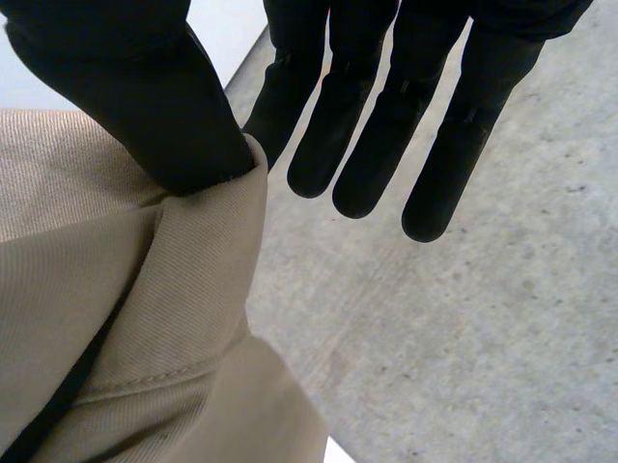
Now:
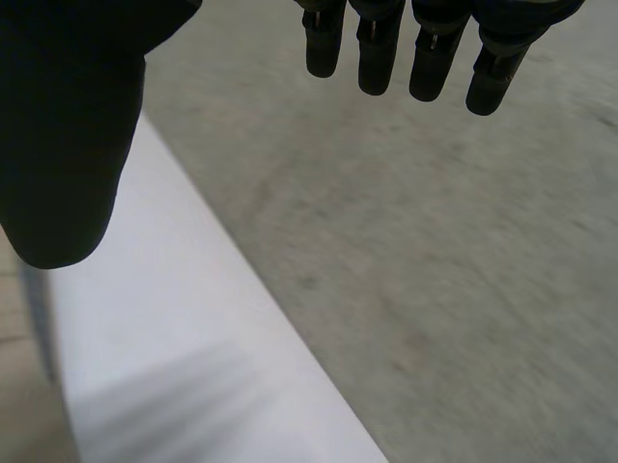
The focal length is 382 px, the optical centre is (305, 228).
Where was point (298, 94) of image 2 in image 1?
[349, 258]
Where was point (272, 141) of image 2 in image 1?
[334, 308]
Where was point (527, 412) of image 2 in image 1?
out of view
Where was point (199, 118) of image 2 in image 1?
[252, 297]
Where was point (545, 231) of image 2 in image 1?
out of view
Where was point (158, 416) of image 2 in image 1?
out of view
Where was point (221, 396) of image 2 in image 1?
out of view
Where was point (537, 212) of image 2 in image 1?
out of view
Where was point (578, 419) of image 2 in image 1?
out of view
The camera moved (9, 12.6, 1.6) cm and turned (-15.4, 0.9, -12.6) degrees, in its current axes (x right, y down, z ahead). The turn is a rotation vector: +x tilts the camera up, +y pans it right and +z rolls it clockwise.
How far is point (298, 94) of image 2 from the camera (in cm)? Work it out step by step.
In image 1: (349, 258)
Lens distortion: small
Corrected for the turn = (349, 258) rotated by (15.4, -0.9, 12.6) degrees = (347, 164)
Disparity in y = 164 - 94 = 70 px
Pixels from centre = 164 - 228 = -64 px
Depth = (focal length * move down - pixels from centre * move ahead) / disparity = (382 * 12.6 - (-64) * 1.6) / 70 = (4813.2 - (-102.4)) / 70 = 4915.6 / 70 = 70.2 cm
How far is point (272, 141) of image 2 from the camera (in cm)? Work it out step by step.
In image 1: (334, 308)
Lens distortion: small
Corrected for the turn = (334, 308) rotated by (15.4, -0.9, 12.6) degrees = (321, 209)
Disparity in y = 209 - 141 = 68 px
Pixels from centre = 209 - 228 = -19 px
Depth = (focal length * move down - pixels from centre * move ahead) / disparity = (382 * 12.6 - (-19) * 1.6) / 68 = (4813.2 - (-30.4)) / 68 = 4843.6 / 68 = 71.2 cm
